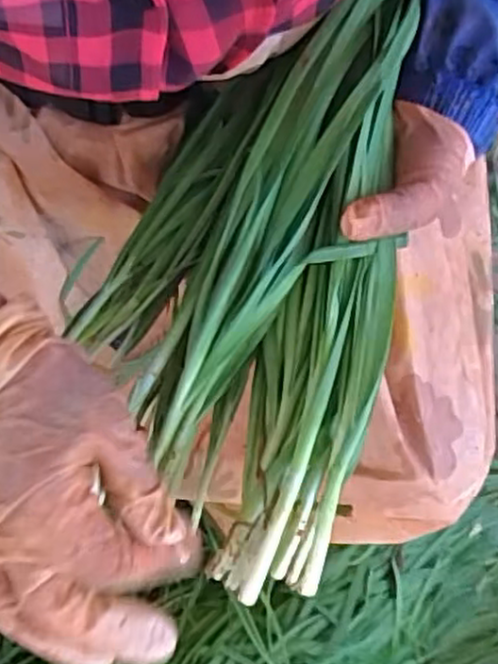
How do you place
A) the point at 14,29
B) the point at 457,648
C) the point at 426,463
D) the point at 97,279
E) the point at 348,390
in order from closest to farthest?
the point at 14,29, the point at 348,390, the point at 426,463, the point at 97,279, the point at 457,648

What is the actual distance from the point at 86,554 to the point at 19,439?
4.9 cm

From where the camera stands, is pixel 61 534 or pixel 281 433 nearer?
pixel 61 534

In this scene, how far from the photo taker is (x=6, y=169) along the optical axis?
40.7 cm

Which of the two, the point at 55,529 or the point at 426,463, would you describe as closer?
the point at 55,529

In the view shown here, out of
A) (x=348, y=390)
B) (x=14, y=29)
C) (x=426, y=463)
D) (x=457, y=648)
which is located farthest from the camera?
(x=457, y=648)

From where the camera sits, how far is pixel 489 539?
78.2 cm

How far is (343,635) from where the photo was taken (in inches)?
26.31

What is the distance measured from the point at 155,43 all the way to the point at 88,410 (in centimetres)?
14.2

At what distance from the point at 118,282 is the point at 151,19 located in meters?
0.13

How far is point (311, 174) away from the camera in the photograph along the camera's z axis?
1.043 feet

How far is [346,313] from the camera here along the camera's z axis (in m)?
0.32

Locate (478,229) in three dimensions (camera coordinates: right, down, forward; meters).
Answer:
(0.152, -0.068, 0.485)

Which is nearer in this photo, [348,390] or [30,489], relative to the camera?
[30,489]

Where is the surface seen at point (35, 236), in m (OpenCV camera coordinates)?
(-0.137, -0.062, 0.445)

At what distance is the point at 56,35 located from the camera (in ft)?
0.85

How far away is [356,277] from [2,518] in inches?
7.17

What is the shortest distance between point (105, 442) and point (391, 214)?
15.9cm

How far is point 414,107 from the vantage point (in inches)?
14.21

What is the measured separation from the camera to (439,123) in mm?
356

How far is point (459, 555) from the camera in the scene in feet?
2.52

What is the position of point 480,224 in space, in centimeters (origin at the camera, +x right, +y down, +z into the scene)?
(15.3, -7.1, 48.5)

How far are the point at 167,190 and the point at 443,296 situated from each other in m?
0.18
